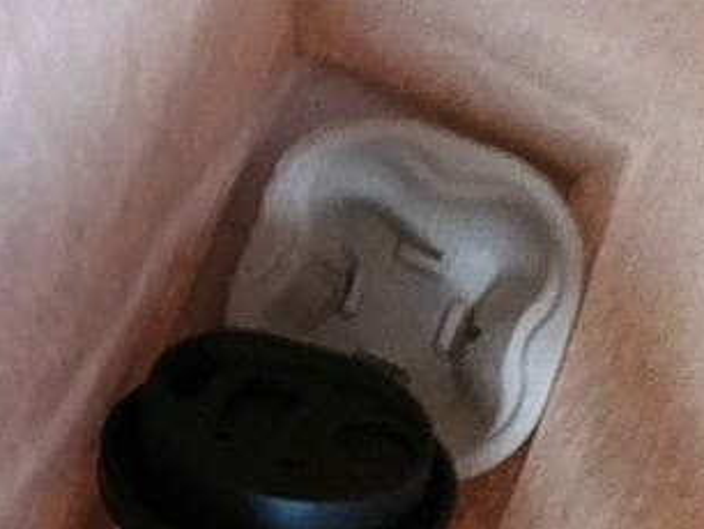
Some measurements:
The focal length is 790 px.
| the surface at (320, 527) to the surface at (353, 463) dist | 0.017 m. |
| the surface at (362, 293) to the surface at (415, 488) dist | 0.084 m. |
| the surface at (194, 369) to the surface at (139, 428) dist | 0.022 m. |
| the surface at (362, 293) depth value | 0.243 m. |
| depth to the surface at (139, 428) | 0.168 m. |
